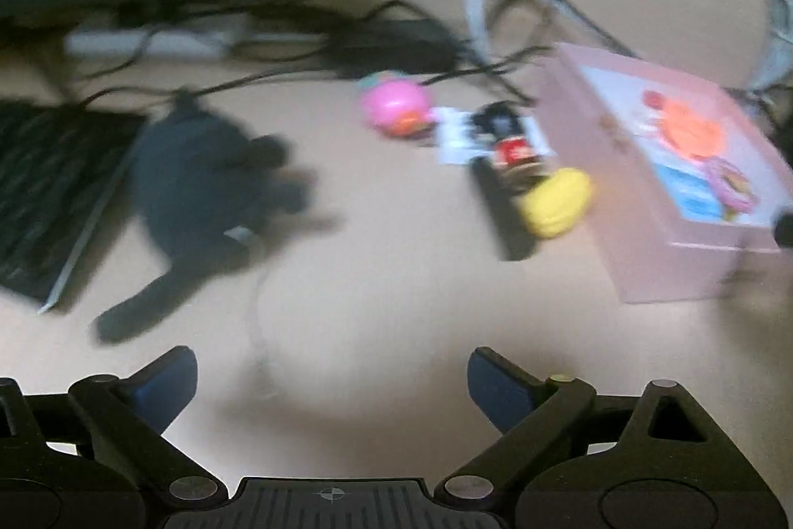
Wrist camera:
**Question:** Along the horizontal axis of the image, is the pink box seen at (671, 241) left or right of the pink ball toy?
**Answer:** Right.

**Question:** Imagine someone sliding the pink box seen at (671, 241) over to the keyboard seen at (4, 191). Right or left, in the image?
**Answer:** Left.

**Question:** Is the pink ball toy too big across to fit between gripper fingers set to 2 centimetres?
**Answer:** Yes.

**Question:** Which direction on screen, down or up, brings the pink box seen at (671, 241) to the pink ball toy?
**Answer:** Up.

